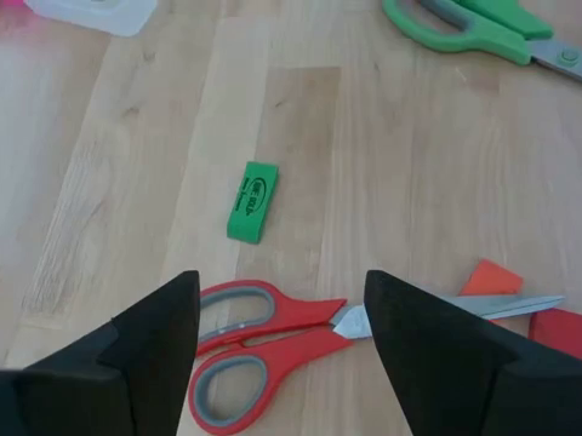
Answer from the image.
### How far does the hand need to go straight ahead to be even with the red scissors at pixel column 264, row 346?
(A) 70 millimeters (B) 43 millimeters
(A) 70 millimeters

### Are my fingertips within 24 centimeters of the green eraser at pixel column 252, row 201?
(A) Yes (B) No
(A) Yes

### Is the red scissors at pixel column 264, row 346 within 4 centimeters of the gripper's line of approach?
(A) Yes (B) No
(B) No

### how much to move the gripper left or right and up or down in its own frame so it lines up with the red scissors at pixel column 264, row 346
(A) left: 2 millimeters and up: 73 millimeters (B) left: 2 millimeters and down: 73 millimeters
(B) left: 2 millimeters and down: 73 millimeters

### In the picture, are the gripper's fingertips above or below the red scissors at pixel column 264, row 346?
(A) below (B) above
(B) above

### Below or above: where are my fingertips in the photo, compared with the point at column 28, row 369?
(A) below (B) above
(B) above

